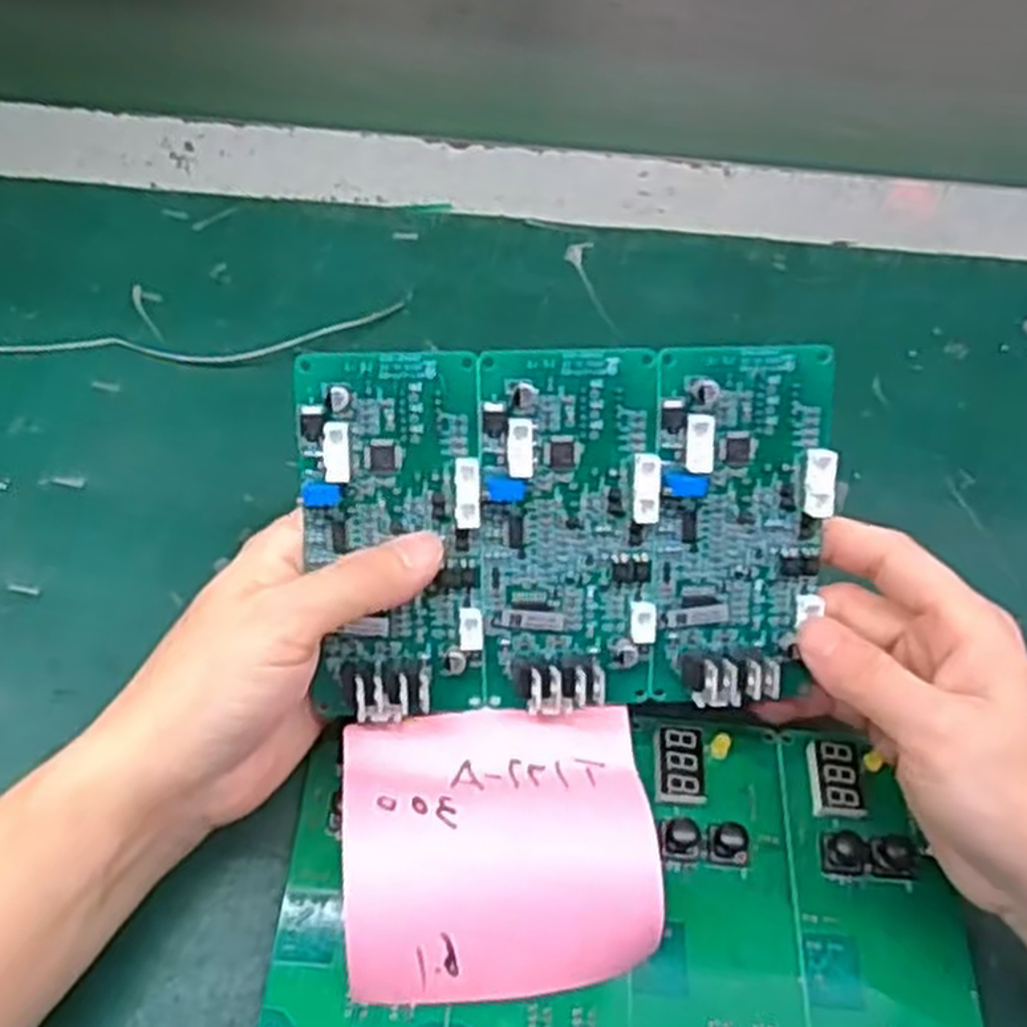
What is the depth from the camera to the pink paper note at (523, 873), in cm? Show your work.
Edge pixels: (341, 859), (662, 861)
True size across the line of sight ≈ 9.1 cm
Apparent size = √((662 - 341)² + (861 - 859)²) = 321 px
Focal length ≈ 1020 px
Distance from the camera = focal length × true size / apparent size = 1020 × 9.1 / 321 = 28.9 cm
